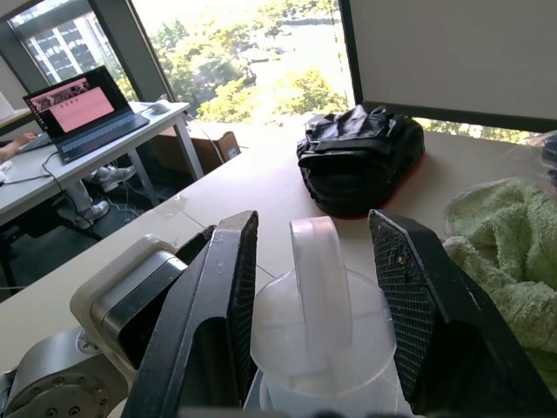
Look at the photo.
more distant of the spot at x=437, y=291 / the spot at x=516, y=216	the spot at x=516, y=216
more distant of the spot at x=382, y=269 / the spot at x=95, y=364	the spot at x=95, y=364
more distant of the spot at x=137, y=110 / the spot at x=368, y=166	the spot at x=137, y=110
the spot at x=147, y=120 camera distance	106 centimetres
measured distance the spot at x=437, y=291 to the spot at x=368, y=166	41 centimetres
